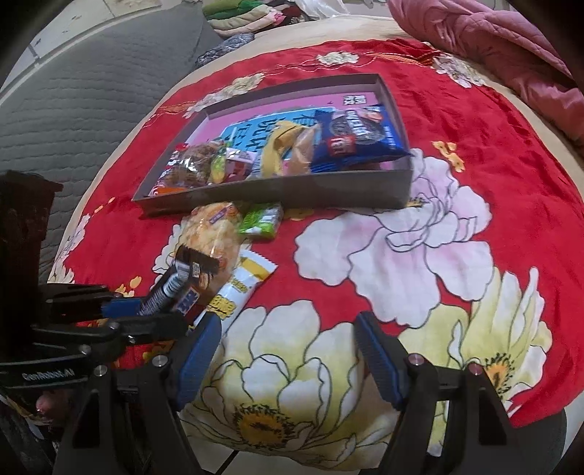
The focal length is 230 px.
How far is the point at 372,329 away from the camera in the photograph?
0.316ft

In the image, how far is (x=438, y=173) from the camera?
0.157 m

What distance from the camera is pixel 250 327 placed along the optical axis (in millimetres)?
140

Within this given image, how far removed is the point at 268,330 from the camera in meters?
0.136

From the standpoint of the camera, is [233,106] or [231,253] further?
[233,106]

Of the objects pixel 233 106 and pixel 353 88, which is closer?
pixel 353 88

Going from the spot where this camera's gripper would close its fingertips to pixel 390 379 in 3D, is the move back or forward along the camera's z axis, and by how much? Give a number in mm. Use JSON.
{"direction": "back", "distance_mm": 62}

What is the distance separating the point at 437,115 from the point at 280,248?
0.831 ft

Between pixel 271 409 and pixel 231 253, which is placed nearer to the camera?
pixel 271 409

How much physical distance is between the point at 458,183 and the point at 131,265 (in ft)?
1.127

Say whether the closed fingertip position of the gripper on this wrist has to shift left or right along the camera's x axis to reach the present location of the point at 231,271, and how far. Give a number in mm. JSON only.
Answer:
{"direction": "left", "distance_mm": 46}

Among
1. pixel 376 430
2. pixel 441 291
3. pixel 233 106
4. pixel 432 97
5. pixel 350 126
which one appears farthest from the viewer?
pixel 233 106

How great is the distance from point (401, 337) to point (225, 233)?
5.61 inches

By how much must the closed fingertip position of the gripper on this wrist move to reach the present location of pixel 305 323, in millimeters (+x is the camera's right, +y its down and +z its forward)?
(8, 5, 2)

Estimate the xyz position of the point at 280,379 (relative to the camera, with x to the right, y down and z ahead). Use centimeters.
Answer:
(-0.5, 7.2, 11.6)

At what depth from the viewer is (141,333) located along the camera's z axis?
103 millimetres

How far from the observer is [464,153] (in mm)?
164

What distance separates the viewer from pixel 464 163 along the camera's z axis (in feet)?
0.523

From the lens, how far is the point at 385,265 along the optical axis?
136 mm

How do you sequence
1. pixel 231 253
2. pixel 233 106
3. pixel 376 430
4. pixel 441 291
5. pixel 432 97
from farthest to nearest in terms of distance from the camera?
pixel 233 106, pixel 432 97, pixel 231 253, pixel 441 291, pixel 376 430

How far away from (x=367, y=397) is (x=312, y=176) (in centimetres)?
14.2

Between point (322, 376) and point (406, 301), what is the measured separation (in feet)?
0.213

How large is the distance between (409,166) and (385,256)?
6.5 cm

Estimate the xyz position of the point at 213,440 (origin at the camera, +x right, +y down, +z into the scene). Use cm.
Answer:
(-5.5, 13.3, 11.3)

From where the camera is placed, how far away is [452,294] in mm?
110

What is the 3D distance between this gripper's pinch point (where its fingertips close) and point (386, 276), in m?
0.064

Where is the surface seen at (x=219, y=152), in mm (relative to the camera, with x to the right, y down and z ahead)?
(-81, -119, 232)
